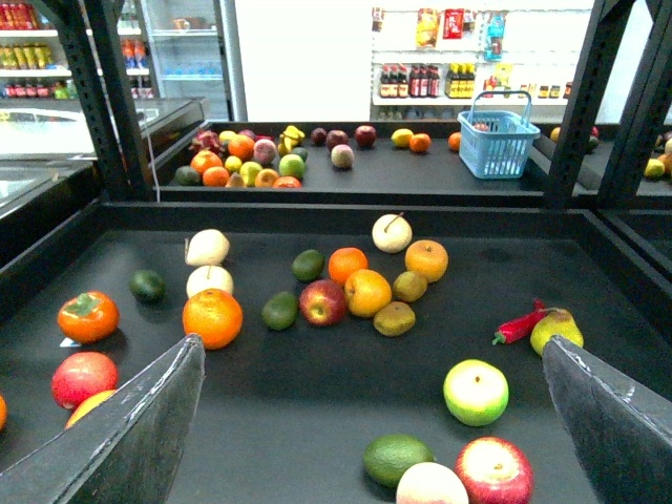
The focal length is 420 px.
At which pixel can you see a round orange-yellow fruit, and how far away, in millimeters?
(366, 293), 718 millimeters

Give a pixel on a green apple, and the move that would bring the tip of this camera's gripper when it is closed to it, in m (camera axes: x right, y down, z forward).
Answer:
(476, 391), offset (0.173, 0.150, 0.436)

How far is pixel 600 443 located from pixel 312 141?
167.3 centimetres

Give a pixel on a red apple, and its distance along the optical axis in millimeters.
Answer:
[494,474], 437 millimeters

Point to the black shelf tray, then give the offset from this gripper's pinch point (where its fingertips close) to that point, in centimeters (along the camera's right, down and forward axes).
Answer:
(293, 408), offset (-6.8, 19.1, 48.4)

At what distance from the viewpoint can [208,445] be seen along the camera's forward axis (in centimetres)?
53.7

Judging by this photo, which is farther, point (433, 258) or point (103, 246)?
point (103, 246)

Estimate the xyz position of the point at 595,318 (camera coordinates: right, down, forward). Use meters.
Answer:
(0.465, 0.111, 0.742)

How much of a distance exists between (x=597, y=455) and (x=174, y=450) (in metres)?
0.086

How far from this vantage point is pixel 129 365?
25.74 inches

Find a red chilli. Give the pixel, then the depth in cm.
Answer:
[521, 324], 69.2 cm

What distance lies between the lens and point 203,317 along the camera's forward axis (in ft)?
2.114

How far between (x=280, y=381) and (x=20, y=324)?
0.497 meters

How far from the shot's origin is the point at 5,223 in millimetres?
772

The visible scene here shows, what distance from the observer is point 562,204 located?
0.996 meters

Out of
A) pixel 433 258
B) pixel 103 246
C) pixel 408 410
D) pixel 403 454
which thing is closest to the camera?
pixel 403 454

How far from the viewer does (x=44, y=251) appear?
2.731 ft

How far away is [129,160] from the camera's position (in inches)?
39.87

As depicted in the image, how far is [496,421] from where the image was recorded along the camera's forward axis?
56.2 cm

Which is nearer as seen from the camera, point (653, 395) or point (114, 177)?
point (653, 395)

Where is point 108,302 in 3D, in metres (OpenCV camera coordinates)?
(-0.383, 0.078, 0.700)

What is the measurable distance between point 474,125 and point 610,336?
1.006 metres
